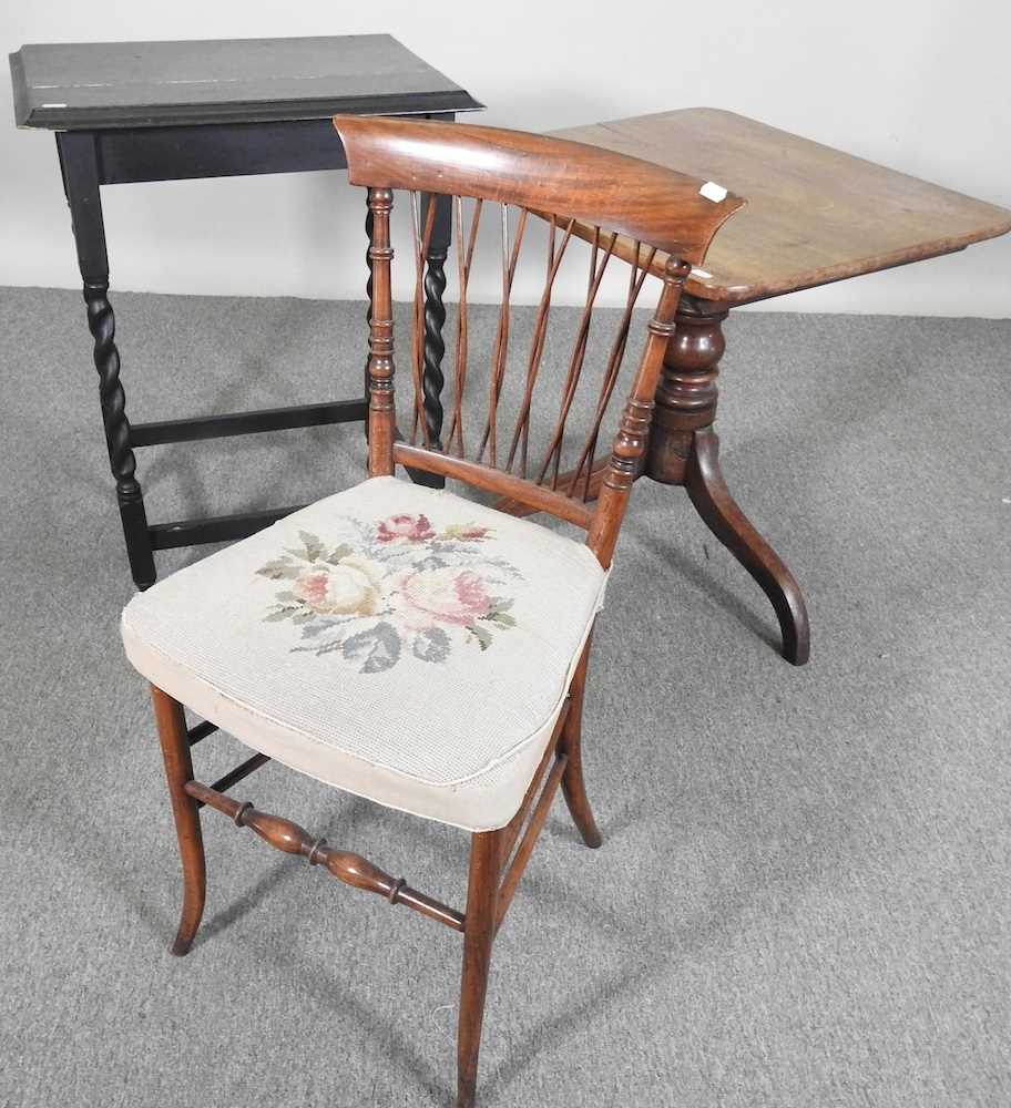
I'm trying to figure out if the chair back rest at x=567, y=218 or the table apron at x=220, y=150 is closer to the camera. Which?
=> chair back rest
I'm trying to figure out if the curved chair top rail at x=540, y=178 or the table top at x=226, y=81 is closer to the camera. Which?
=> curved chair top rail
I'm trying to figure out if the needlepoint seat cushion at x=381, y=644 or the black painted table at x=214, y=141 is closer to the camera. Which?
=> needlepoint seat cushion
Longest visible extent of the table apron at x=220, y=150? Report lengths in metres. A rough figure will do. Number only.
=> 0.42
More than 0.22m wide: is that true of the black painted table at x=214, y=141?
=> yes
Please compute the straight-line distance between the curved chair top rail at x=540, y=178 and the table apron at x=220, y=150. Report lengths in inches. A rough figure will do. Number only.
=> 22
